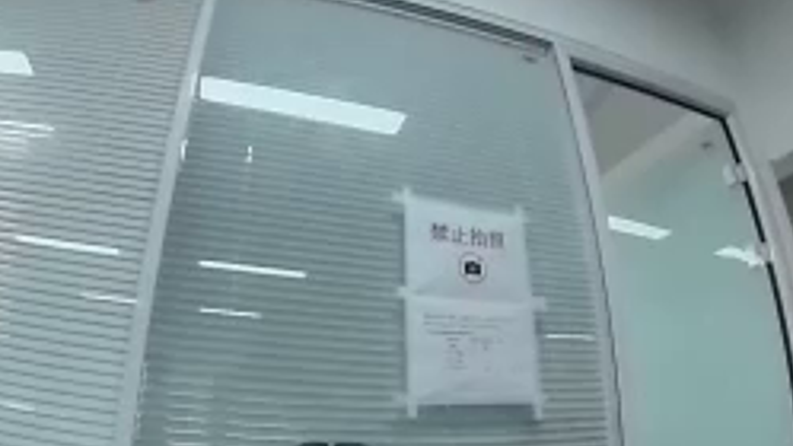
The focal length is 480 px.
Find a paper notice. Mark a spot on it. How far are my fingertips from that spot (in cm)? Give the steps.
Where the fingertips would meet: pixel (366, 434), depth ≈ 11.0 cm
Paper notice: pixel (469, 316), depth ≈ 100.6 cm
Ahead = object depth - fingertip depth = 100.6 - 11.0 = 89.6 cm
Right of the fingertips ≈ 28.6 cm
Down from the fingertips ≈ 17.0 cm
Total distance = sqrt(ahead^2 + right^2 + down^2) = sqrt(89.6^2 + 28.6^2 + 17.0^2) = 95.6 cm
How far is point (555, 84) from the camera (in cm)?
139.5
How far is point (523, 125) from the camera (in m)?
1.28
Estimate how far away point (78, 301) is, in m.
0.83
